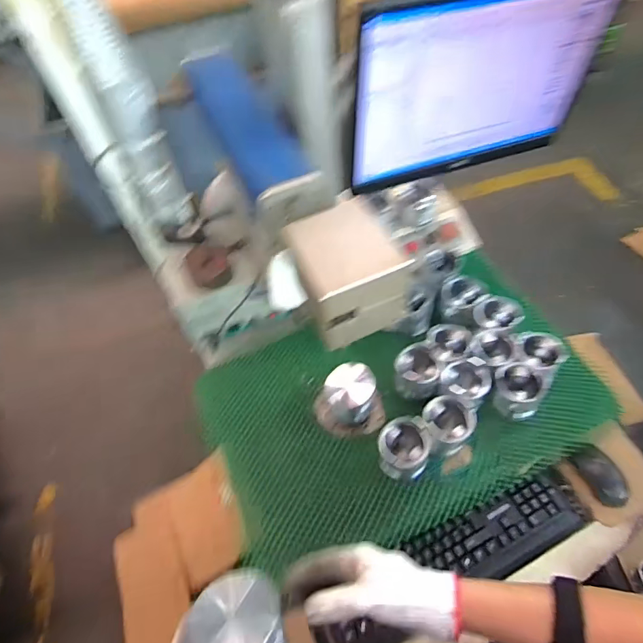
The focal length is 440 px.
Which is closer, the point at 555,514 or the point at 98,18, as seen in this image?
the point at 98,18

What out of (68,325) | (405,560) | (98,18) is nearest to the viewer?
(405,560)

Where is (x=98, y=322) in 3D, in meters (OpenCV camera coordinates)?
(-1.034, 0.001, 2.068)

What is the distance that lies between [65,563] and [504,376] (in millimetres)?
1901

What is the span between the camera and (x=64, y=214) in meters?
2.066

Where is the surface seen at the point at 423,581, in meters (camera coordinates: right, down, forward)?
(0.094, 0.240, 0.414)

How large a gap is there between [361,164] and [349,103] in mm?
93

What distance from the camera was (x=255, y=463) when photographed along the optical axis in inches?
30.07

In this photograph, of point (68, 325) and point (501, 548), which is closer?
point (501, 548)

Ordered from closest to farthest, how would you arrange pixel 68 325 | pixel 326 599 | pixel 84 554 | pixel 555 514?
pixel 326 599
pixel 555 514
pixel 84 554
pixel 68 325

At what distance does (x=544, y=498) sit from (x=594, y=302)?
1224mm

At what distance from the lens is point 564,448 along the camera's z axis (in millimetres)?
777

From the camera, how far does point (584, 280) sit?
1.752 m

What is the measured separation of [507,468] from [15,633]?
1.463 meters

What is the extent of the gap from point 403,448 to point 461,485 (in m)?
0.109

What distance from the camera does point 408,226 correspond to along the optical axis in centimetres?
102.4

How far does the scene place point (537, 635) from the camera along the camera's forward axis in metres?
0.391

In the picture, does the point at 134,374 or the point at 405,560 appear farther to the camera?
the point at 134,374

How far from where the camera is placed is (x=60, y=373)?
6.512 feet

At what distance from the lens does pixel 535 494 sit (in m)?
0.781

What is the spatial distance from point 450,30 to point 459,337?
0.498 m

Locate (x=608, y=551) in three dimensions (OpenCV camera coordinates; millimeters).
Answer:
(469, 374, 727)

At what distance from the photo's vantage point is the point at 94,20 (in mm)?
669
